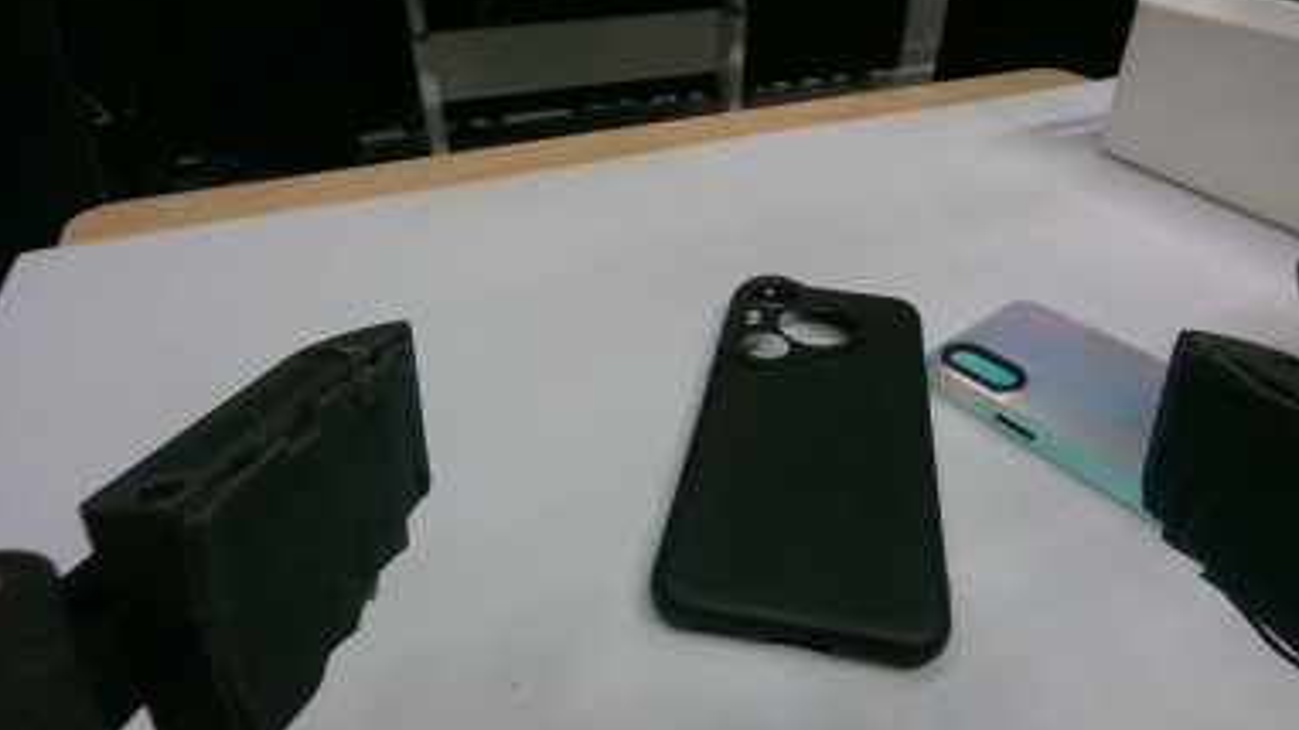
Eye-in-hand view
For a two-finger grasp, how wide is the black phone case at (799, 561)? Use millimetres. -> 74 millimetres
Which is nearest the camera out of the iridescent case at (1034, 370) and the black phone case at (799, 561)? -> the black phone case
